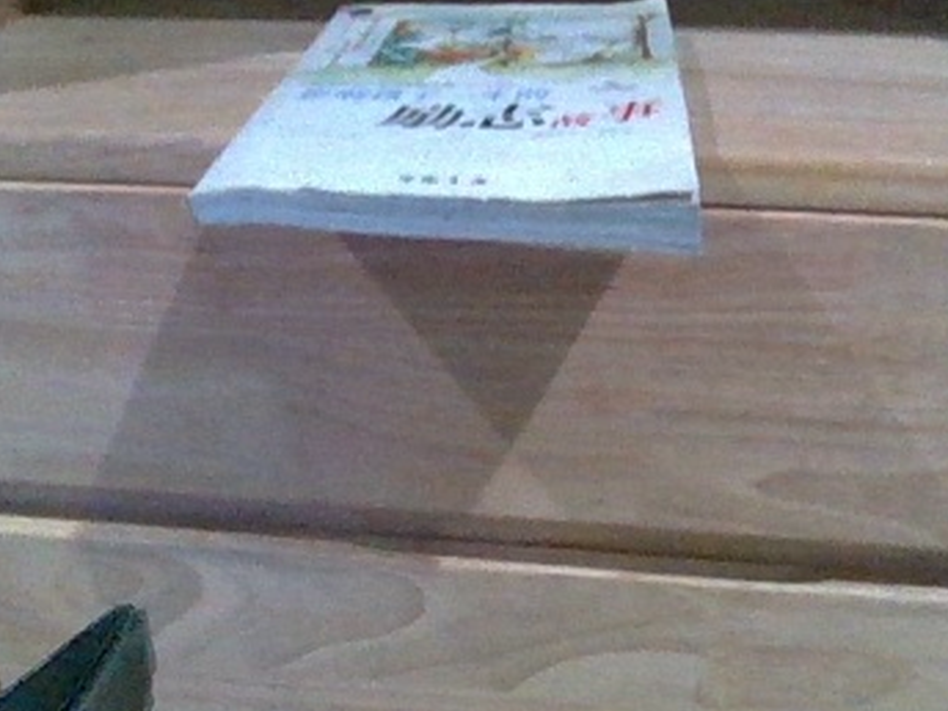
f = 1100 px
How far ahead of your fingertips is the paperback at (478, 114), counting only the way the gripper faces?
About 0.271 m along the axis.
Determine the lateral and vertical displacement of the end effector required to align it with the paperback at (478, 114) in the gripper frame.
Shift 0.017 m left and 0.026 m down.
